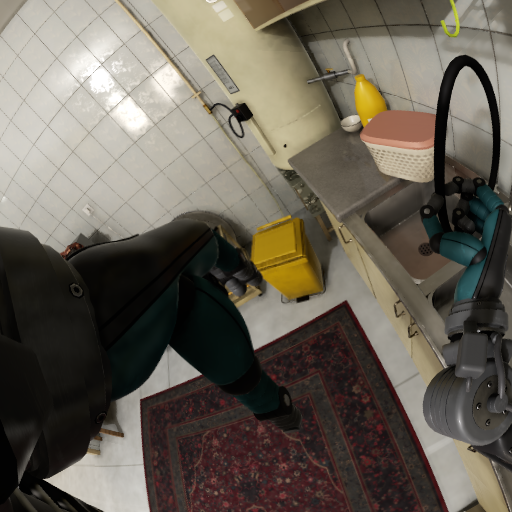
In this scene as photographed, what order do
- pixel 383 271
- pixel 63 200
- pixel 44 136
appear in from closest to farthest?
pixel 383 271
pixel 44 136
pixel 63 200

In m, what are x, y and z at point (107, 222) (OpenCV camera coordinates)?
(-1.238, -0.279, 1.930)

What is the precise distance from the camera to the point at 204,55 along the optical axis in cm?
102.1

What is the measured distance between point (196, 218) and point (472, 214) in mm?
2039

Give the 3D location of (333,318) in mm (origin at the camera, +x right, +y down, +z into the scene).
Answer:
(476, 384, 1530)

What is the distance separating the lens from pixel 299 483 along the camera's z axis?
39.60 inches

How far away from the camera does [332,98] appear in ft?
4.544

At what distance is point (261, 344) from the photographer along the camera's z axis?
1.699 meters

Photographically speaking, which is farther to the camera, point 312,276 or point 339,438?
point 312,276

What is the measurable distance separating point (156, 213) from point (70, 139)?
0.925 meters

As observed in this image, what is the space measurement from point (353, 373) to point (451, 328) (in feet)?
4.202

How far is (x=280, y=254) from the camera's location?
1.429 metres

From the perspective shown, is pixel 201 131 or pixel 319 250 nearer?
pixel 201 131

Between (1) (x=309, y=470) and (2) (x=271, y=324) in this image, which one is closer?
(1) (x=309, y=470)

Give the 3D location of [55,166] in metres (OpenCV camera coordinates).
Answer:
(-1.521, -0.679, 1.496)

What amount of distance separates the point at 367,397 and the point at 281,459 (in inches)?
23.22

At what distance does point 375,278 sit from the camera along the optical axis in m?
0.983

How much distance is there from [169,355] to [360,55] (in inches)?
96.14

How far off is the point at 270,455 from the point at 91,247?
159.8cm

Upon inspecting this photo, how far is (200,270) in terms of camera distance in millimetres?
112

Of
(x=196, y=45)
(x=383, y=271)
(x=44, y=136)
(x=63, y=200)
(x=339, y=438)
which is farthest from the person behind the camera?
(x=63, y=200)

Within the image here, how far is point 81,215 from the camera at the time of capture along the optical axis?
5.969 feet

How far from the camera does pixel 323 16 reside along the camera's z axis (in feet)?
2.523
